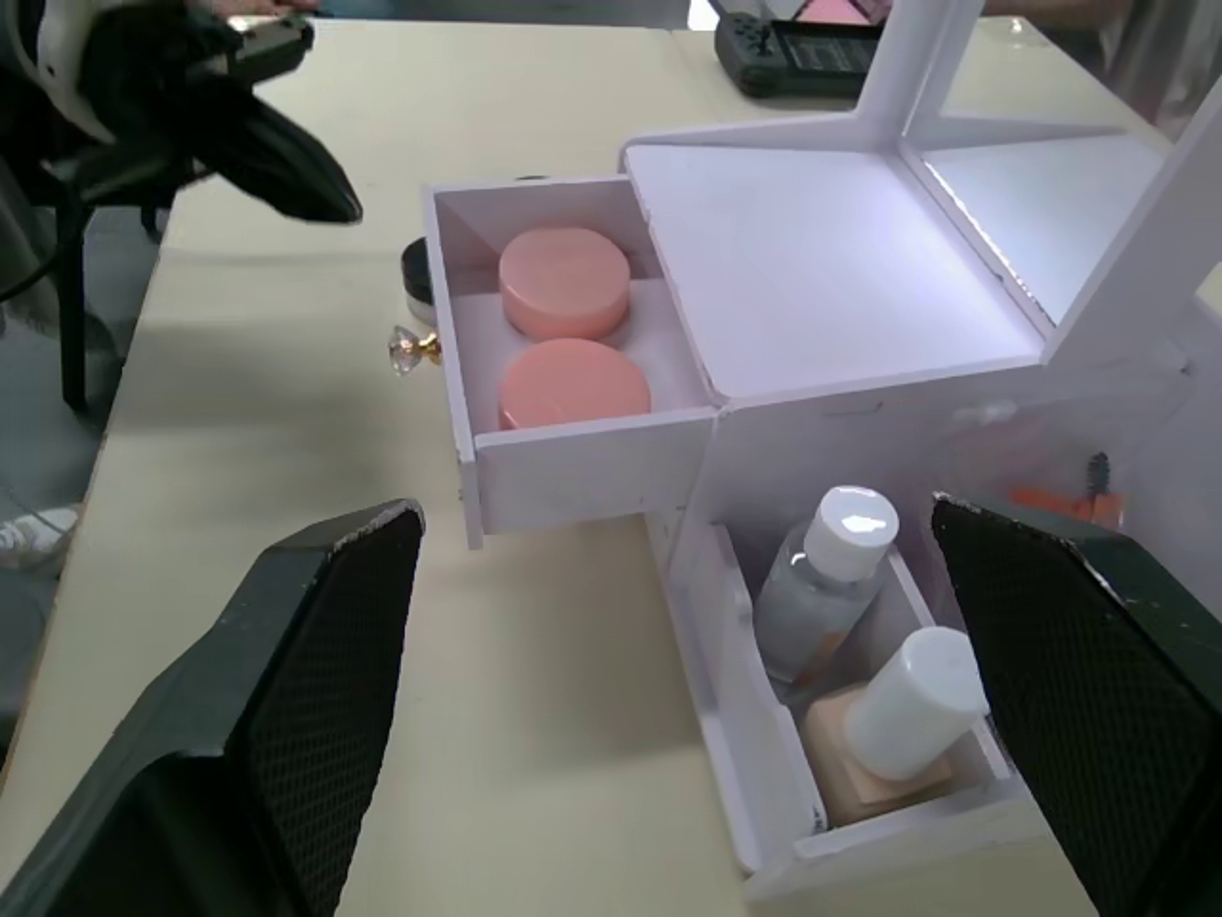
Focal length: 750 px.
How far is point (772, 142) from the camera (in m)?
0.333
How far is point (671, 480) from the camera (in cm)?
25.0
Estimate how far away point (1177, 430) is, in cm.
27.1
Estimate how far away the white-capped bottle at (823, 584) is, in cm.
22.6
